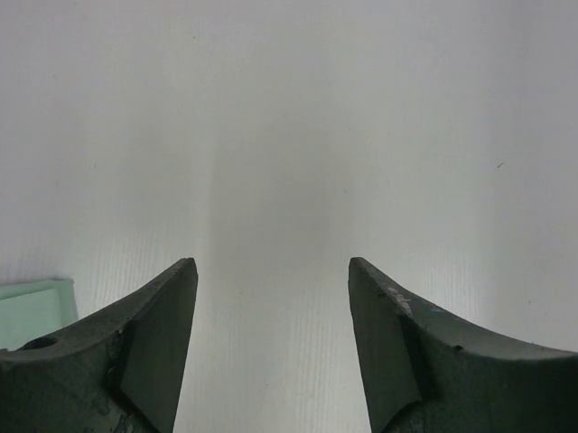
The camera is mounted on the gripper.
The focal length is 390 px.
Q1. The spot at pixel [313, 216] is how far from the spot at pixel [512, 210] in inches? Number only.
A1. 8.0

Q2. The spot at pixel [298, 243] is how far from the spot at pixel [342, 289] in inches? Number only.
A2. 2.2

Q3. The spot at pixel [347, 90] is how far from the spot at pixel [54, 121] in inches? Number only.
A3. 10.0

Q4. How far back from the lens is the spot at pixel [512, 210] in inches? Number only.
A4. 15.3

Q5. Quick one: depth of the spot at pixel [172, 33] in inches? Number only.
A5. 13.2

